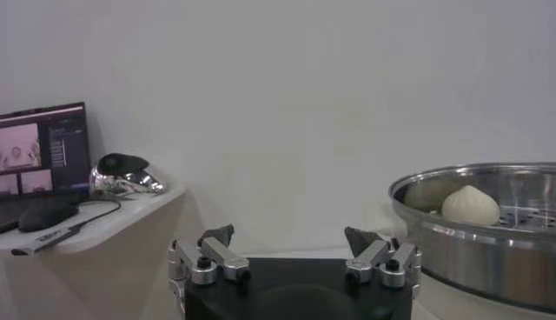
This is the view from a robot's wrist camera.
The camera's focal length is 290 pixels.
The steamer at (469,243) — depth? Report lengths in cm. 27
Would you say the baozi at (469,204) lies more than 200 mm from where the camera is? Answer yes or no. Yes
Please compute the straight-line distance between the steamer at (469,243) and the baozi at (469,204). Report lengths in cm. 18
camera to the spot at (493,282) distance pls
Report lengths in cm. 27
